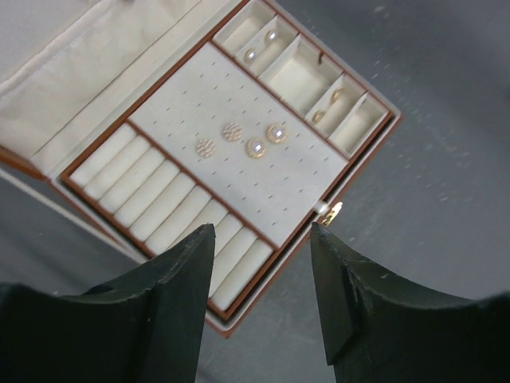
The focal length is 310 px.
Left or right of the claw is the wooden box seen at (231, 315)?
left
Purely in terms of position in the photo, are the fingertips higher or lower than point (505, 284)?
higher
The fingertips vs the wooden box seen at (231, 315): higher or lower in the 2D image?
higher
